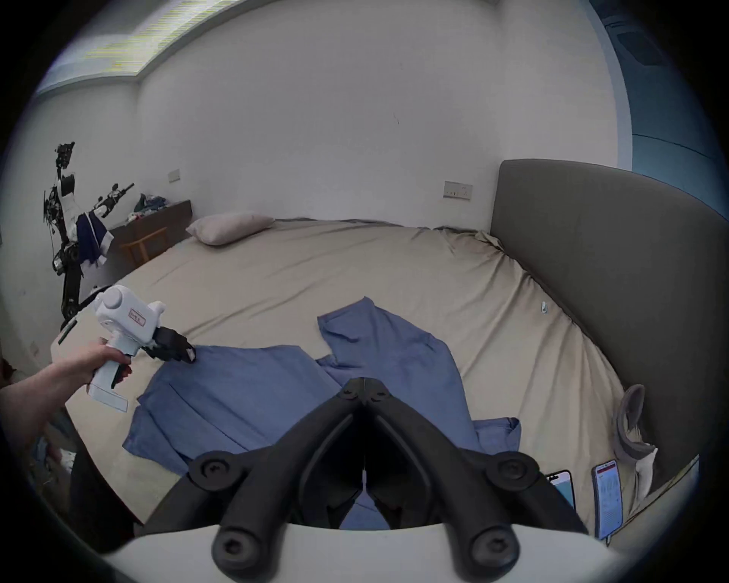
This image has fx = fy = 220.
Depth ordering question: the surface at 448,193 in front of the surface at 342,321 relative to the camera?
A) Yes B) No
B) No
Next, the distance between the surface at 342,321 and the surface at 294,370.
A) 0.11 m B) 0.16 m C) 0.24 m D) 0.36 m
B) 0.16 m
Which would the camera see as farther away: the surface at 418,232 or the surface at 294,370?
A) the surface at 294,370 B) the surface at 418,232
B) the surface at 418,232
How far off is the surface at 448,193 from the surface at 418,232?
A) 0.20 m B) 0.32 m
B) 0.32 m
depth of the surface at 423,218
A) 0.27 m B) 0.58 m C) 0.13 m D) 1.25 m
D) 1.25 m
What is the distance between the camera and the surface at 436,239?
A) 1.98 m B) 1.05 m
B) 1.05 m
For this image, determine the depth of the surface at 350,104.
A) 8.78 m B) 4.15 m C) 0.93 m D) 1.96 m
C) 0.93 m
